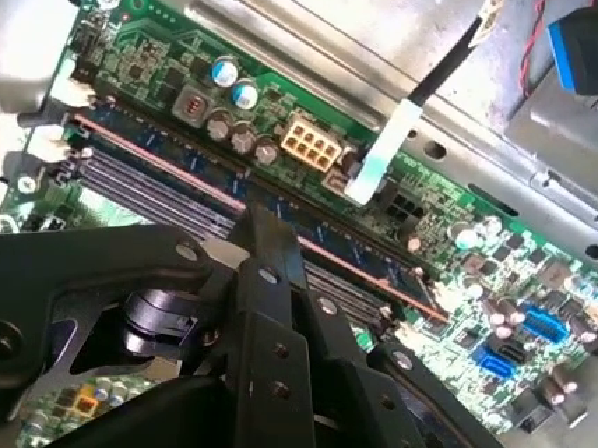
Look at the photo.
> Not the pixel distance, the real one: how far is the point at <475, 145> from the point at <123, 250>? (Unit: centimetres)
About 16.0 cm, straight-line.
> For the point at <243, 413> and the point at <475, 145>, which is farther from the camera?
That would be the point at <475, 145>.
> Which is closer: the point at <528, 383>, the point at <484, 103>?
The point at <484, 103>, it seems.
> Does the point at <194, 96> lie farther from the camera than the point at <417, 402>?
Yes.
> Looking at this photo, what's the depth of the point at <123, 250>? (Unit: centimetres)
Its depth is about 9.8 cm.
